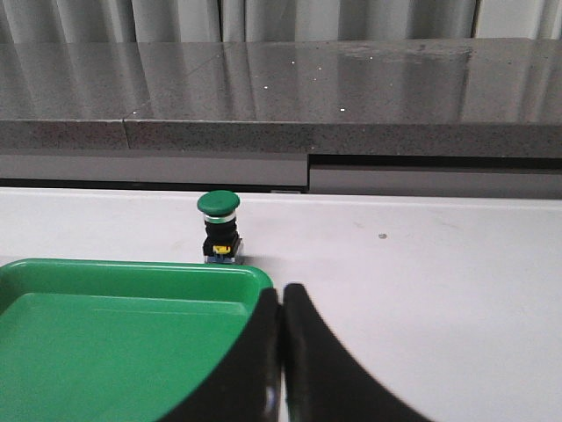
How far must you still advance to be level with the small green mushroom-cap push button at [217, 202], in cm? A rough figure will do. 26 cm
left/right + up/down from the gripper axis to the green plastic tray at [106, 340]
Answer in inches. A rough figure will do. left: 5 in and down: 6 in
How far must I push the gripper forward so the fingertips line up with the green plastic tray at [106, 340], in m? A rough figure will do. 0.18 m
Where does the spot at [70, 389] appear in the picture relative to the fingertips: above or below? below
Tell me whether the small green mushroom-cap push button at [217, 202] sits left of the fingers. yes
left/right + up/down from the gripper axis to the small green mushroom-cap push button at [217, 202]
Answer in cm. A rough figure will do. left: 6 cm and down: 6 cm
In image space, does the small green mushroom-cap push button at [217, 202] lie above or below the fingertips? above
